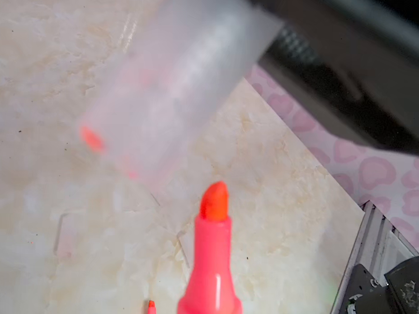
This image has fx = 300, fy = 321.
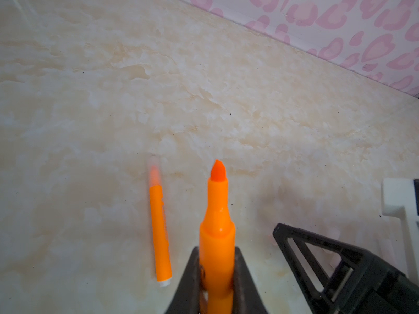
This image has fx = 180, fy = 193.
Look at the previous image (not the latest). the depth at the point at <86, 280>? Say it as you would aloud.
Twenty-six centimetres

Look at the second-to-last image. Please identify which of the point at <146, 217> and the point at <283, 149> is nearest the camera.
The point at <146, 217>

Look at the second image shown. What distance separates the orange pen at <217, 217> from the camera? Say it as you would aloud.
Seven centimetres

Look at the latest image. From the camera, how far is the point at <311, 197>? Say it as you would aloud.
Twenty-nine centimetres

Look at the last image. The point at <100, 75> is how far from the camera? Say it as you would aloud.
Twenty-six centimetres

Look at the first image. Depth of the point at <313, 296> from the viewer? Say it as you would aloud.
Forty-one centimetres

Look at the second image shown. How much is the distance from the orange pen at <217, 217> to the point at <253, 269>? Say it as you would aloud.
Nineteen centimetres

